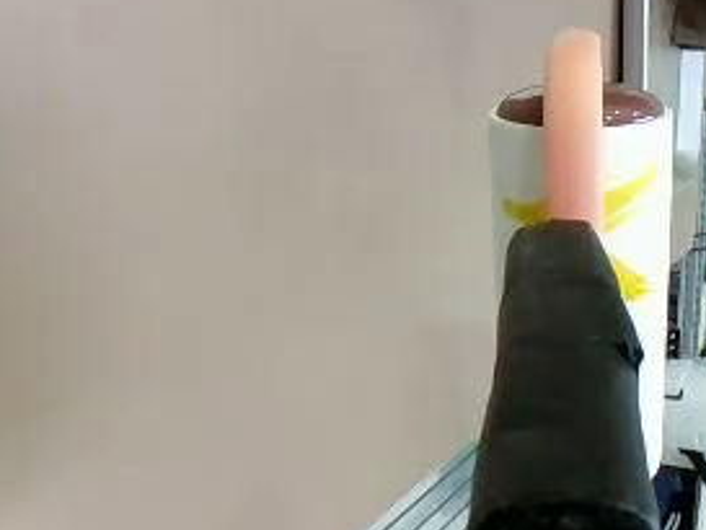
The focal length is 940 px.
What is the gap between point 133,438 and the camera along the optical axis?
363 millimetres

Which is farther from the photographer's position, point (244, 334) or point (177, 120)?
point (244, 334)

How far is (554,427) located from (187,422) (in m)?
0.309

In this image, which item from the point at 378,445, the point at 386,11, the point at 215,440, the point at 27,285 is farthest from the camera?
the point at 378,445

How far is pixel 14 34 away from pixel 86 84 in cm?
3.7

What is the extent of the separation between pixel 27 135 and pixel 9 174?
0.58 inches

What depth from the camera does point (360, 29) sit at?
468 mm

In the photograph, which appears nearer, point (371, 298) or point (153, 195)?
point (153, 195)

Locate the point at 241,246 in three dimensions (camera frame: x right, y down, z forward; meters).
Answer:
(-0.049, -0.008, 0.411)

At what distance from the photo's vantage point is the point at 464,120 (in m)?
0.580

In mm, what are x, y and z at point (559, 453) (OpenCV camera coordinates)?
(22, 20, 96)

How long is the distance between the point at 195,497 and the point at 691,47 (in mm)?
879

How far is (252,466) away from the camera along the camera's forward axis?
1.416 feet

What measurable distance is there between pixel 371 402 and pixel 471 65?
220mm

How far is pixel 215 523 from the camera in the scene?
41.3 cm

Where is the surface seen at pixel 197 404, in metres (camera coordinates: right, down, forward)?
(-0.067, 0.059, 0.396)

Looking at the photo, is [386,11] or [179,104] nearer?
[179,104]

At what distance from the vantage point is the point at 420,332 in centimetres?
56.2

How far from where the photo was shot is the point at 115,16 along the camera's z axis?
0.330 metres

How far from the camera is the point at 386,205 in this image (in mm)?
515

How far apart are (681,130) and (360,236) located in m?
0.700

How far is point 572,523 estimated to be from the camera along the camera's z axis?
8.7 cm

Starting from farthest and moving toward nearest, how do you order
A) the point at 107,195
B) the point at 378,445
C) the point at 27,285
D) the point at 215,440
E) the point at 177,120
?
the point at 378,445 > the point at 215,440 > the point at 177,120 > the point at 107,195 > the point at 27,285
